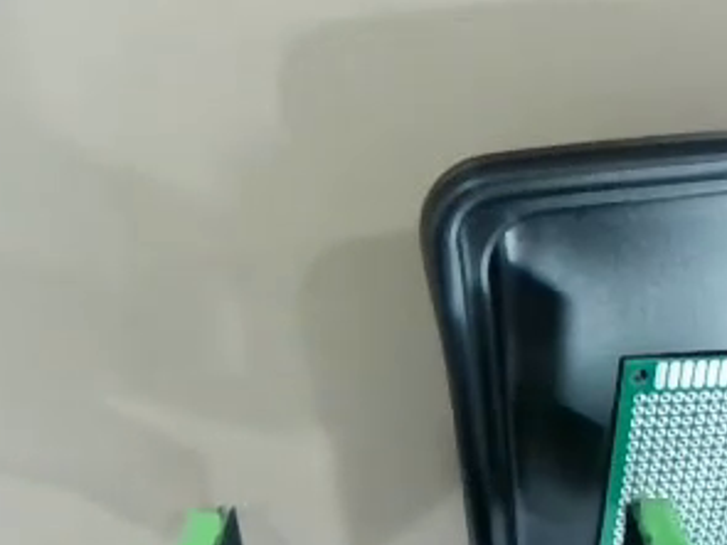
Q: Give the depth of point (x=272, y=289) relative to the camera.
A: ~5.8 inches
Q: Report the point-to-point distance between point (x=651, y=99) and point (x=311, y=97).
A: ~2.1 inches
Q: In the actual world, point (x=272, y=289) is how far from point (x=250, y=237)?
A: ~0.4 inches
Q: At what distance from the camera does point (x=499, y=75) appear?
A: ~5.3 inches
